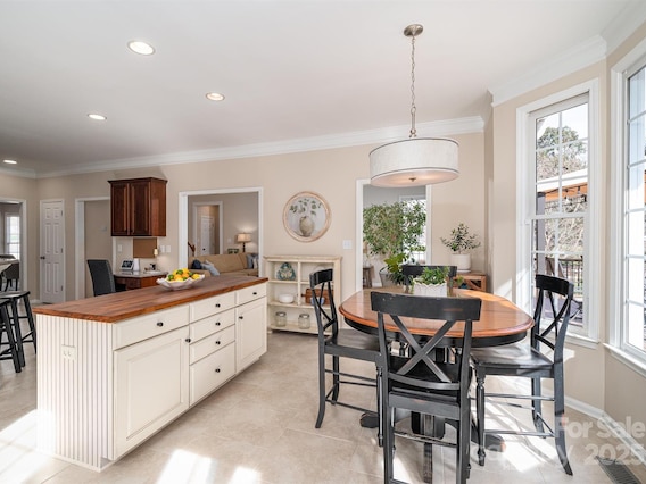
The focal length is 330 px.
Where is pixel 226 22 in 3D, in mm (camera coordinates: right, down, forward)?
(-607, -1383, 2016)

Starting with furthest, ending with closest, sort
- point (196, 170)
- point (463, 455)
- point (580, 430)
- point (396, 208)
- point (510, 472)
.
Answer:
1. point (396, 208)
2. point (196, 170)
3. point (580, 430)
4. point (510, 472)
5. point (463, 455)

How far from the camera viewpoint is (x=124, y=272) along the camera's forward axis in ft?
17.5

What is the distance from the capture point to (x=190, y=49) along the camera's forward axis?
7.53 feet

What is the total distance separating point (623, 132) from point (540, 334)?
1469 mm

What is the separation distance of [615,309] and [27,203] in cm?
860

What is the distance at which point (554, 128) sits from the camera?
2.78 meters

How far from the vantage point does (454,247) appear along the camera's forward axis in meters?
3.75

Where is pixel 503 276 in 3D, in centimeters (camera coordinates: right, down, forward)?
(164, 32, 306)

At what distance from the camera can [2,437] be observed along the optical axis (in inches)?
77.4

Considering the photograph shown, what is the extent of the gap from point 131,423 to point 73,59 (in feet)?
8.53

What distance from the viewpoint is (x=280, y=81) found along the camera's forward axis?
9.17ft

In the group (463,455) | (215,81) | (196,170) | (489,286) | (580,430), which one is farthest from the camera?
(196,170)

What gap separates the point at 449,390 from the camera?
64.1 inches

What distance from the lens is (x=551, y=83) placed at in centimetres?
269

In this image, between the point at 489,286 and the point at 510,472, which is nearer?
the point at 510,472

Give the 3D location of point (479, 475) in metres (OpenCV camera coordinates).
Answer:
(0.84, 1.27, 1.81)

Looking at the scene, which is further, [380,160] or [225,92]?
[225,92]

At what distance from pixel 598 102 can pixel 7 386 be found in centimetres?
512

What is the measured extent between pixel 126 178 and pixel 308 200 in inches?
125

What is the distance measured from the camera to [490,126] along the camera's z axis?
3.38 metres

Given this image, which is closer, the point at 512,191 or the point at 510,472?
the point at 510,472

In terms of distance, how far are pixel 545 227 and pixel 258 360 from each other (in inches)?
116
